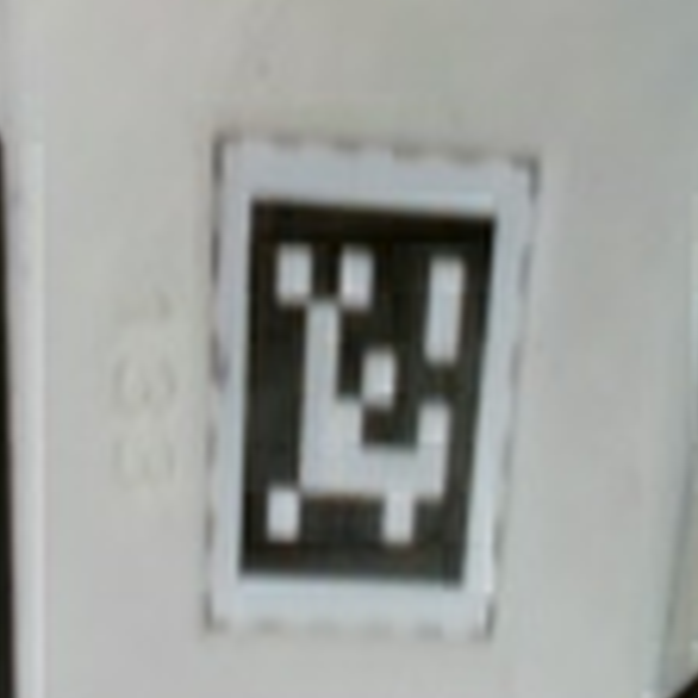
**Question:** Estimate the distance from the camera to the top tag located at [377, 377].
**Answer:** 0.082 metres

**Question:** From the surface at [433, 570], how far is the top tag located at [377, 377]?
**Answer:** 0.012 metres

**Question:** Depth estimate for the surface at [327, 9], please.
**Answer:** 0.073 metres

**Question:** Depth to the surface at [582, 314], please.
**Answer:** 0.082 metres

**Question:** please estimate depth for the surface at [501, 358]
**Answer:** 0.082 metres

